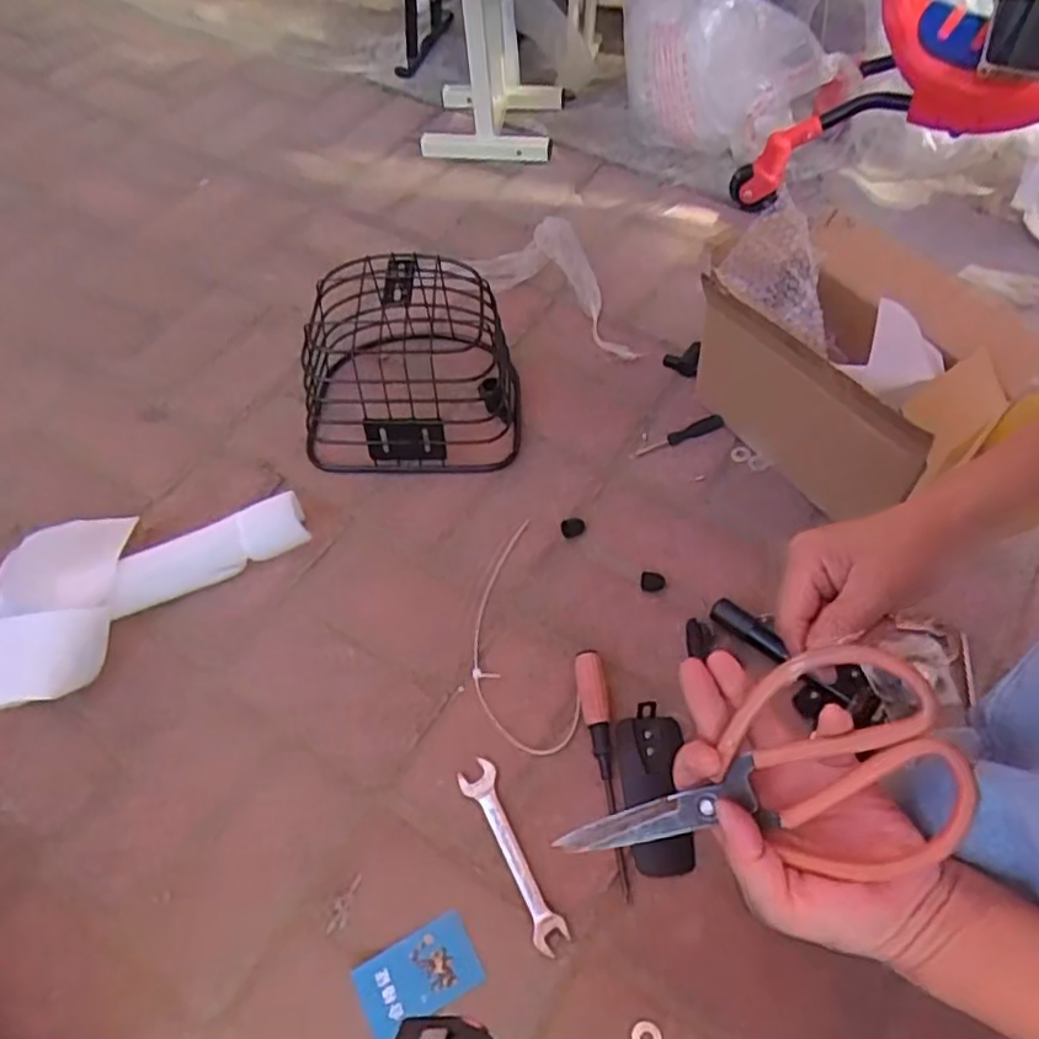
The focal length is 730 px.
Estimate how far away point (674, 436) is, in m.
0.806
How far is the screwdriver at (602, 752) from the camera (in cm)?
62.8
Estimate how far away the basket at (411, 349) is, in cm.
80.9
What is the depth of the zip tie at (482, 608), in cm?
70.5
